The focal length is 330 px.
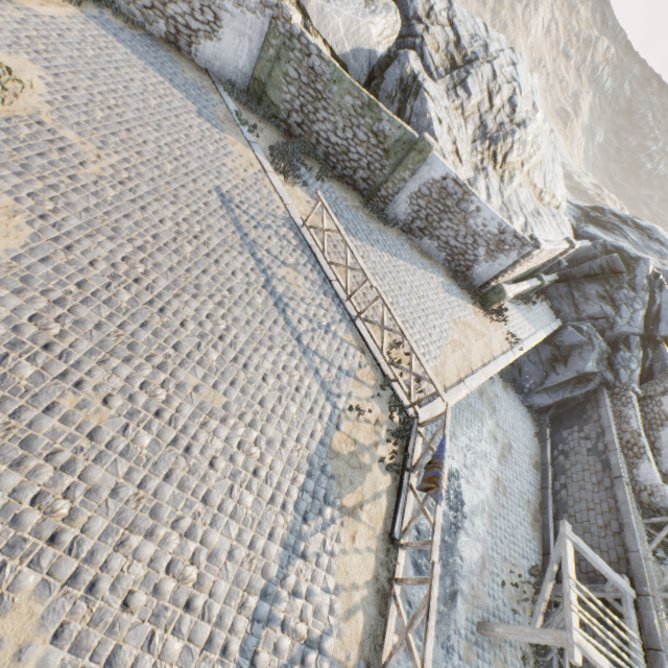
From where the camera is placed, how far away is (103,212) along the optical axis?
7164mm

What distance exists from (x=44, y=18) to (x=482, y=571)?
21.8 m

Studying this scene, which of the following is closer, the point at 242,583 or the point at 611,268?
the point at 242,583

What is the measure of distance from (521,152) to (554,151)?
9.70 meters

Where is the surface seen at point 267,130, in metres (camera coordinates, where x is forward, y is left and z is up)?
(12.74, 2.53, 7.74)

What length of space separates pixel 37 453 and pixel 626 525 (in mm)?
18019

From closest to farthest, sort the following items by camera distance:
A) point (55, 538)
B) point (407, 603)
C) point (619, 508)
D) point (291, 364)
point (55, 538) < point (291, 364) < point (407, 603) < point (619, 508)

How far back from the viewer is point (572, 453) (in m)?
16.6

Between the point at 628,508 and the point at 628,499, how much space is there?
0.47 metres

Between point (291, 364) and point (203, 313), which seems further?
point (291, 364)

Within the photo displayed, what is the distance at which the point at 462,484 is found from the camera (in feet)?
44.0

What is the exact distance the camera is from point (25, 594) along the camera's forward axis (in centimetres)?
398

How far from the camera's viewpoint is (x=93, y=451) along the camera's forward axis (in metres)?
5.01

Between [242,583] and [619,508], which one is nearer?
[242,583]

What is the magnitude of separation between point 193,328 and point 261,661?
5.59m

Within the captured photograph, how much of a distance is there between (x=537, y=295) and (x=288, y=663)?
20.5 meters

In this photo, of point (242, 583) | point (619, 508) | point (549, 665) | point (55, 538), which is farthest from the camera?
point (619, 508)

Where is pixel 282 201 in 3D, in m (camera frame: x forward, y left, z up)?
(10.88, 1.68, 4.30)

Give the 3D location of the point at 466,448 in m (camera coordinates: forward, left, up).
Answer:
(14.64, -5.79, -5.01)

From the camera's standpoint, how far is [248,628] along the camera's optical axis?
16.2 feet

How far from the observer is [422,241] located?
14.6 meters

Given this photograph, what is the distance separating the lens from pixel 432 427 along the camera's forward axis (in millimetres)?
14172

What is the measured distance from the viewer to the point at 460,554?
11.6 meters
